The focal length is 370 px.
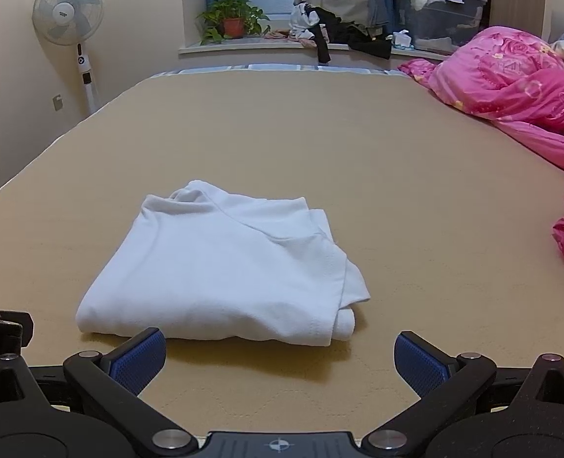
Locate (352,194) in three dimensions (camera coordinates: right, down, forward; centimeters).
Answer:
(11.8, -5.8, 60.5)

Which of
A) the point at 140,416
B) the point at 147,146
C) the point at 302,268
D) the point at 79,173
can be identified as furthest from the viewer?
the point at 147,146

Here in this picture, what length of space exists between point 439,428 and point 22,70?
2236 millimetres

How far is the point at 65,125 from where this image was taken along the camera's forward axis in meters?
1.98

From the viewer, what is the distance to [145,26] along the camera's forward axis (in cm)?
184.0

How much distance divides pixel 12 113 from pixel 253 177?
5.570 feet

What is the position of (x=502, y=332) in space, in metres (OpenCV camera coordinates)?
(0.254, 0.116, 0.355)

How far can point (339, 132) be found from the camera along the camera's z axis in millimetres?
847

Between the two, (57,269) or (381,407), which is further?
(57,269)

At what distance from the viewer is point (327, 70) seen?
148.9cm

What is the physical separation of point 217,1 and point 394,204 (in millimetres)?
2253

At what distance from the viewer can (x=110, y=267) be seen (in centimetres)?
39.2

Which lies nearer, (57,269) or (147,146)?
(57,269)

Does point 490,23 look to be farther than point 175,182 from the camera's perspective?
Yes

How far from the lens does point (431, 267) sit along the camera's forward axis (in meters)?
0.45

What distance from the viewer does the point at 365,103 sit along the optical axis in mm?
1065

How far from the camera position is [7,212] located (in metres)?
0.58

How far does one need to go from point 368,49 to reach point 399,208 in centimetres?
170.6

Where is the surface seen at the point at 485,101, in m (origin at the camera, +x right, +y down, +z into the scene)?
(0.620, -0.397, 0.956)

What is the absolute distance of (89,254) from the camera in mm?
474

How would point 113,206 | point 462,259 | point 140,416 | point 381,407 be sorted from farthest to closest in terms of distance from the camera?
point 113,206 > point 462,259 > point 381,407 > point 140,416

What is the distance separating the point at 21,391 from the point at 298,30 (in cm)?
225.7

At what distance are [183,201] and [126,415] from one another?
452mm
